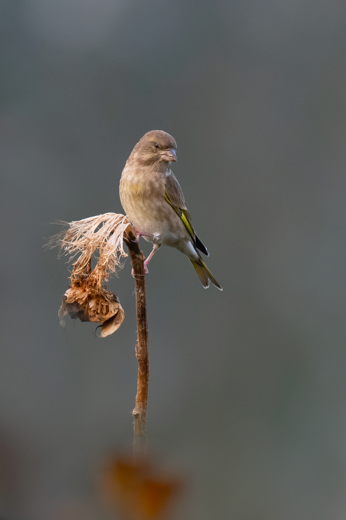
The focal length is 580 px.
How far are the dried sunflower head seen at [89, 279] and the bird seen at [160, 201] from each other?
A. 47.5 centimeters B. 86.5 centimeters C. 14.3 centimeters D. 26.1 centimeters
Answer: C
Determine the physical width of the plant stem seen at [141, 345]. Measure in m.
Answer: 0.008 meters
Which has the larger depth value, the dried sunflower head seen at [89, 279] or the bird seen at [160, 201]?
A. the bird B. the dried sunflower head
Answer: A
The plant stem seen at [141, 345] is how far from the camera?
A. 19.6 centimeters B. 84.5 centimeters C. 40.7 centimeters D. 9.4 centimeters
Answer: C
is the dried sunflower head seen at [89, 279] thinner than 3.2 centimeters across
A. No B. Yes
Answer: A
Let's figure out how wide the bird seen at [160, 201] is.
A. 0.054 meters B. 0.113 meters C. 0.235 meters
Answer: A
